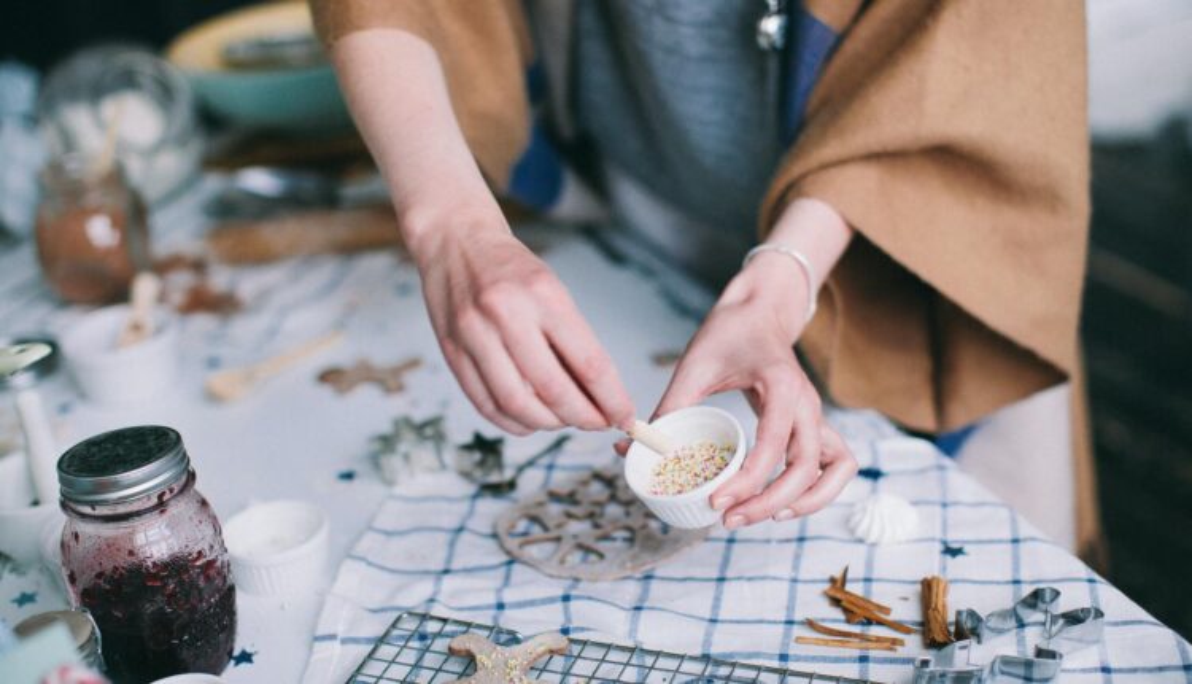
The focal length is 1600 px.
Of the decorated cookie at [590, 530] and the wooden rolling pin, the one nearer the lens is the decorated cookie.
The depth of the small glass jar at [89, 231] is 141 cm.
The actual distance between the decorated cookie at [590, 530] and the wooden rolling pin at [305, 236] is close to 56 cm.
The picture puts the wooden spoon at [264, 369] at a depth of 131 cm.
Checking the mint green bowl at [274, 99] against the surface at [331, 392], the one with less depth is the surface at [331, 392].
The jar metal lid at [123, 465] appears at a camera distance of 94 cm.
